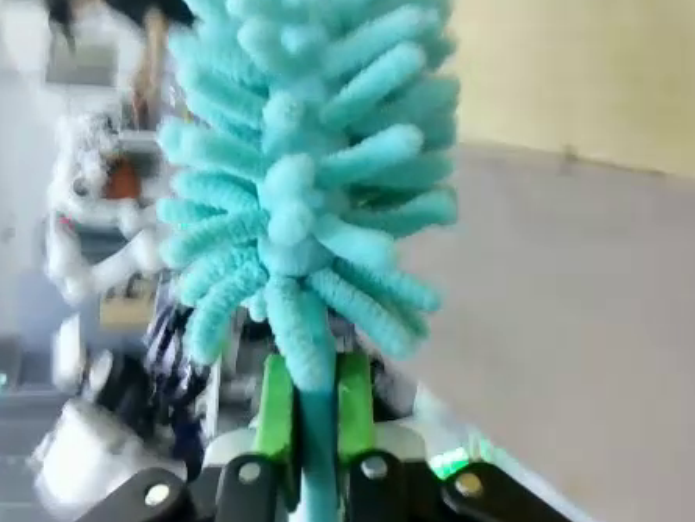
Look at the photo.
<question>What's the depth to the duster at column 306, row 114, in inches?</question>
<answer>About 4.6 in</answer>
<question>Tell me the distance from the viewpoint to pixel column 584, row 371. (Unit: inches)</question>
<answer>About 25.4 in</answer>
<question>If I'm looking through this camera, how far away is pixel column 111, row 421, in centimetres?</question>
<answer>About 56.3 cm</answer>
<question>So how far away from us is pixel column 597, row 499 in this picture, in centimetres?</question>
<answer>About 61.3 cm</answer>
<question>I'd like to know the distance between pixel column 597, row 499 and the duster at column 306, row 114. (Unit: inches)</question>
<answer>About 26.6 in</answer>
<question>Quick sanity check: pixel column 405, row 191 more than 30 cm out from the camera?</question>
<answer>No</answer>
